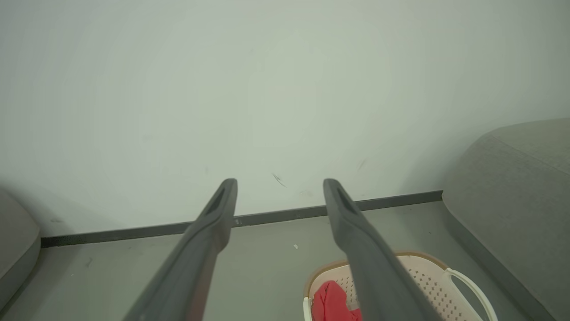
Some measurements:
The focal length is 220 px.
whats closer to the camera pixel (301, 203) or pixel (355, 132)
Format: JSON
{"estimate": "pixel (355, 132)"}
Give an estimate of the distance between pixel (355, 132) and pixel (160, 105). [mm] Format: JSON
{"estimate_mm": 501}
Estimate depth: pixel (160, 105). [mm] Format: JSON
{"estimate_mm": 520}
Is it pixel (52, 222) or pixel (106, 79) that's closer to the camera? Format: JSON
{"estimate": "pixel (106, 79)"}
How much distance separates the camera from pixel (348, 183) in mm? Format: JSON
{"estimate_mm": 683}
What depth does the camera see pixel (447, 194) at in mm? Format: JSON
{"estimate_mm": 570}
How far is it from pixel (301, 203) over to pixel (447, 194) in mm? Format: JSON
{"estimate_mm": 411}
